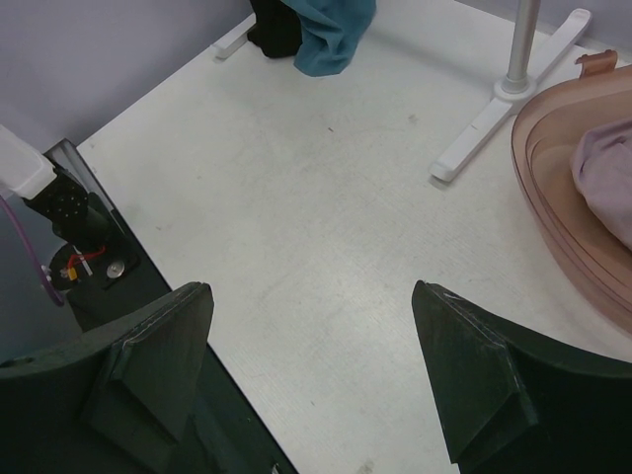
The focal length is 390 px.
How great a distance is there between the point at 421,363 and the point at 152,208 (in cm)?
48.1

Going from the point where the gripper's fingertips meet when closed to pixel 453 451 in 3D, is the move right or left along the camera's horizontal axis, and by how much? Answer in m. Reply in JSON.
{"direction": "right", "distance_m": 0.043}

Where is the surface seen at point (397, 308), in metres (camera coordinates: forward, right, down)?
(0.469, 0.101, 0.088)

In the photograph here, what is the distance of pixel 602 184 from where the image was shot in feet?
1.372

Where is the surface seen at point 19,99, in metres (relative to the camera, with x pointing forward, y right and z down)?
(0.714, -0.547, -0.253)

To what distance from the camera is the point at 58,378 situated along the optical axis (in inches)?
2.42

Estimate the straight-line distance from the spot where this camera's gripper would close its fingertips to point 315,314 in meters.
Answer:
0.351

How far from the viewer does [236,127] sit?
0.686 metres

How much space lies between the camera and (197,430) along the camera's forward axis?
45.9 cm

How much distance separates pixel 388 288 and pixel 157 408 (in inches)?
16.05

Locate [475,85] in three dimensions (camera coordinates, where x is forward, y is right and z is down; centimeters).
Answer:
(60.1, 25.1, -23.4)

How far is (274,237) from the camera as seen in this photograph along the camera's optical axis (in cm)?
56.0

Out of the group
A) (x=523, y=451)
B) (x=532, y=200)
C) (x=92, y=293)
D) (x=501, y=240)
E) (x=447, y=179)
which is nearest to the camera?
(x=523, y=451)

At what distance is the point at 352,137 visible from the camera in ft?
2.008

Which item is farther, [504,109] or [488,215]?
[504,109]

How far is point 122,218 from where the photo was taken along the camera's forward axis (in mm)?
654

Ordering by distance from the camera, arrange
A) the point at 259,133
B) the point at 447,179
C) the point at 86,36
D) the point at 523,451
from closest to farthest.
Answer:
the point at 523,451 → the point at 447,179 → the point at 259,133 → the point at 86,36

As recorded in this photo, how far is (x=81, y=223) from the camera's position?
22.16 inches

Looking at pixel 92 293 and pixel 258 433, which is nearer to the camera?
pixel 258 433

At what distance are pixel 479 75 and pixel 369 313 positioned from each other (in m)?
0.419

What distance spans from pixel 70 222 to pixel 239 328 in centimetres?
28.6

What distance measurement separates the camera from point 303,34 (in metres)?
0.699

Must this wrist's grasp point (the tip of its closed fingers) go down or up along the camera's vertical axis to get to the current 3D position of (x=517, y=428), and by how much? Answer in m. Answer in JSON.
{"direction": "down", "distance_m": 0.019}

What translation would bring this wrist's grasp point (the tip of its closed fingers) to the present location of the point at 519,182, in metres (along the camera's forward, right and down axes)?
(0.248, 0.214, -0.074)

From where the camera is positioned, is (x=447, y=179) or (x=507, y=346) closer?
(x=507, y=346)

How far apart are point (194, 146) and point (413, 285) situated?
17.87 inches

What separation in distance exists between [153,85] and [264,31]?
11.84 inches
